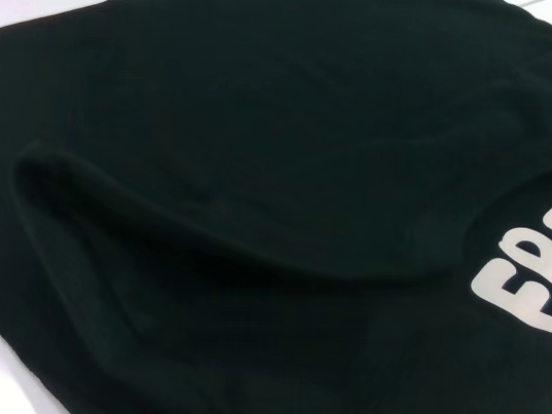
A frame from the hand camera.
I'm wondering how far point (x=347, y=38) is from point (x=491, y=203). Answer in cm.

19.3 centimetres

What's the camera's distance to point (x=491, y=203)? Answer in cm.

34.7 centimetres

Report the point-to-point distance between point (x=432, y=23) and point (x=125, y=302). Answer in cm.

36.6 centimetres

